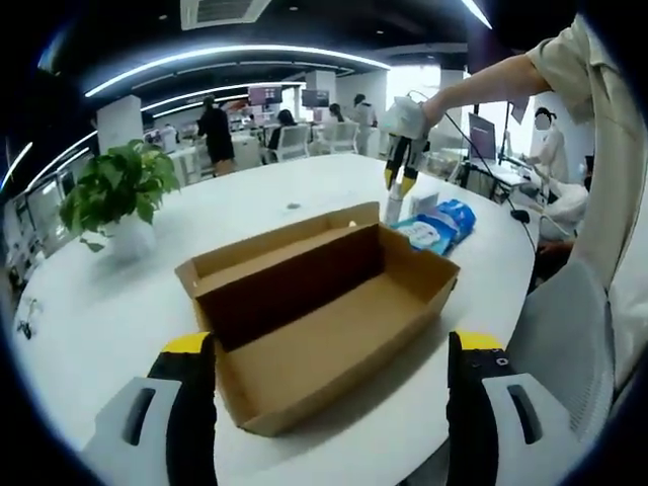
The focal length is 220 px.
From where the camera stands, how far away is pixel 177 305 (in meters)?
0.29

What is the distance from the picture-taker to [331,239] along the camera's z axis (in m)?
0.30

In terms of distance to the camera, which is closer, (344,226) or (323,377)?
(323,377)

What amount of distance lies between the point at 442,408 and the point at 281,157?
2879 mm

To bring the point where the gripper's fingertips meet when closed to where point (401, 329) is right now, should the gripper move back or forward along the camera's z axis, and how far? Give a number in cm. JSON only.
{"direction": "forward", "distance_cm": 5.7}

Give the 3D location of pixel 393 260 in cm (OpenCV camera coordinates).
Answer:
(10.0, 3.2, 33.8)

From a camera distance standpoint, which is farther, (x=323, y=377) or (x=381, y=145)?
(x=381, y=145)

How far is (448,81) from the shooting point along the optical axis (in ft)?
11.12

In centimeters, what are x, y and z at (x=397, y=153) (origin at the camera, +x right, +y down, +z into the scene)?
(13.4, -18.0, 39.9)

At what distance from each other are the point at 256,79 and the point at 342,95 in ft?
9.04

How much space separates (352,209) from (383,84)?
6.12 m

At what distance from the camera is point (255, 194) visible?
690mm

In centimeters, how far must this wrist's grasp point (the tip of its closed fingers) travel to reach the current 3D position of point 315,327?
16.6

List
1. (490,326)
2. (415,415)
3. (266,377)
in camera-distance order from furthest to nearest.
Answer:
1. (490,326)
2. (266,377)
3. (415,415)

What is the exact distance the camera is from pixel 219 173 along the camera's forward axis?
2471 millimetres

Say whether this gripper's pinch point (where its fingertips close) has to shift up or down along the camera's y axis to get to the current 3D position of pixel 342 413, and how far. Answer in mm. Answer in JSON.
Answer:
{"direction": "down", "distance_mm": 135}

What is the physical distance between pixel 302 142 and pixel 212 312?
2.91 m

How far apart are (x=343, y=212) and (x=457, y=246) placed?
276 mm

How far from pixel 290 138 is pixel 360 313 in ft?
8.90

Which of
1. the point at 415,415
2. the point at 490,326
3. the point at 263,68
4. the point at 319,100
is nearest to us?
the point at 415,415

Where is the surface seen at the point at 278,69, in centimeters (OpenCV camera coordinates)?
(-151.2, -489.8, 450.8)

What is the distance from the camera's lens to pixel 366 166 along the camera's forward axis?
3.328 ft

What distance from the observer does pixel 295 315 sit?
29.1cm

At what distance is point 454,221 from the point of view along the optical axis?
448 mm

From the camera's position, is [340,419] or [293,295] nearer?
[340,419]

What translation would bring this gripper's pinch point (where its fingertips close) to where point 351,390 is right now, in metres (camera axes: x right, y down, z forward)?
(0.025, 0.118, 0.075)

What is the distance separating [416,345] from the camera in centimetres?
24.5
